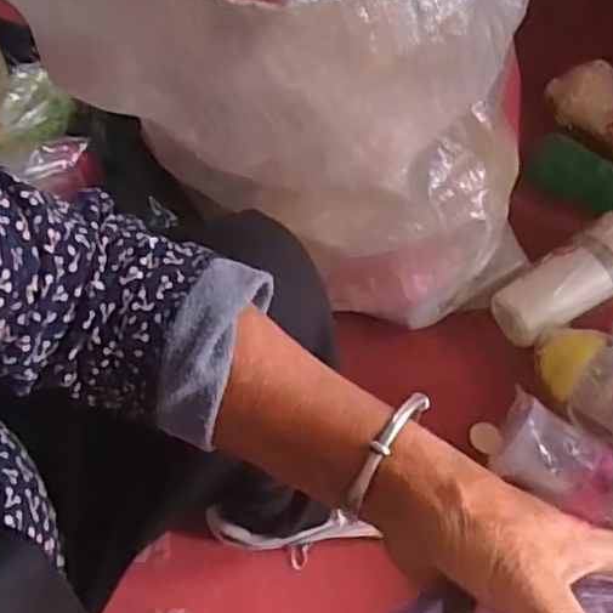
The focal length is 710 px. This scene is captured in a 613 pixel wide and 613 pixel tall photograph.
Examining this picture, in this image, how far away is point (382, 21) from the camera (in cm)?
37.9

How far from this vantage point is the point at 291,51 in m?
0.367

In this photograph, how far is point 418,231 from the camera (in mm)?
664

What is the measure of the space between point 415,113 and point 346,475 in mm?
261

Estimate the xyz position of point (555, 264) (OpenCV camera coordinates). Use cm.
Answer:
(29.3, -5.2, 82.6)

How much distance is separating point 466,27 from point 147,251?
0.237m

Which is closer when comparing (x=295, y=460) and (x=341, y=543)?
(x=295, y=460)

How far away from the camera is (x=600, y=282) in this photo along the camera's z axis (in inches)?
31.88

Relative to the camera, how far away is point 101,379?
34.0 cm

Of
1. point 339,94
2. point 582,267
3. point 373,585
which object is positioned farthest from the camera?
point 582,267

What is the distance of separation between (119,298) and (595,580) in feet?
0.753

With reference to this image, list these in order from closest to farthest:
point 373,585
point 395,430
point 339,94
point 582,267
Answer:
point 395,430 → point 339,94 → point 373,585 → point 582,267

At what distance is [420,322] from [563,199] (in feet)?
0.905

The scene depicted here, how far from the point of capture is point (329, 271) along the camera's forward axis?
71.8cm

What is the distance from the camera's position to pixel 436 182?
622 mm

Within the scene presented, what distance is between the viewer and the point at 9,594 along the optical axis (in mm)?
279

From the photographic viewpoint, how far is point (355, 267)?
2.333 feet

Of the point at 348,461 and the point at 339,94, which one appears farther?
the point at 339,94

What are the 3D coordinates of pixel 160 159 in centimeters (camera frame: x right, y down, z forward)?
(-11.9, -12.2, 57.9)

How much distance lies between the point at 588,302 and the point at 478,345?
0.135 meters

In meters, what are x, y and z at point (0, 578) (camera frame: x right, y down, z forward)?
(-0.114, 0.101, 0.278)

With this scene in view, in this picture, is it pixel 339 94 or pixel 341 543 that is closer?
pixel 339 94

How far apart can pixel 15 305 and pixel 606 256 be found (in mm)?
706
